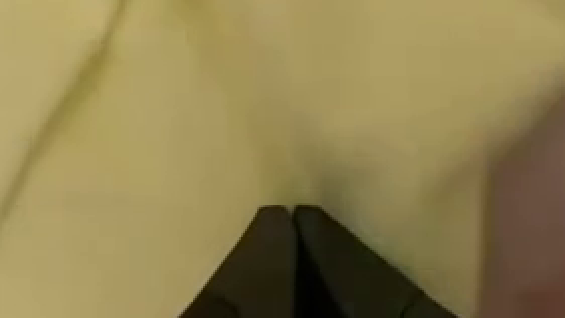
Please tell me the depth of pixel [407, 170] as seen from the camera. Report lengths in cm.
10.9 cm
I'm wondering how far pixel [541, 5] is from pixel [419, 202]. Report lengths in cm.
3.6 cm
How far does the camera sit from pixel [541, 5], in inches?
4.0 in
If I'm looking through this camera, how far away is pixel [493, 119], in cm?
10.5 cm
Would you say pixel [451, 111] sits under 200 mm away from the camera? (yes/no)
yes
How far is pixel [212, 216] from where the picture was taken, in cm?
12.4 cm
